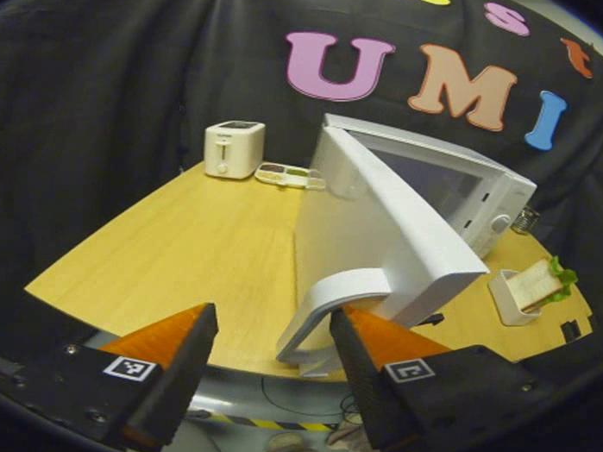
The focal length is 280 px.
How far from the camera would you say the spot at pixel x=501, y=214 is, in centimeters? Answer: Approximately 43.5 centimeters.
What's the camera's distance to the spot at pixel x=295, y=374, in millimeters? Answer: About 250 millimeters from the camera.
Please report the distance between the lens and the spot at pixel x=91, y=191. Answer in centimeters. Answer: Its depth is about 53.0 centimeters.
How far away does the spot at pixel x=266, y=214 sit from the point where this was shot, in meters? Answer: Estimated at 0.546 meters.
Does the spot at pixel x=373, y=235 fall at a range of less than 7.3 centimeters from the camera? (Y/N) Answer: N
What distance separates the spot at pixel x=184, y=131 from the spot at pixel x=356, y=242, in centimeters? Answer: Close to 82.7 centimeters.
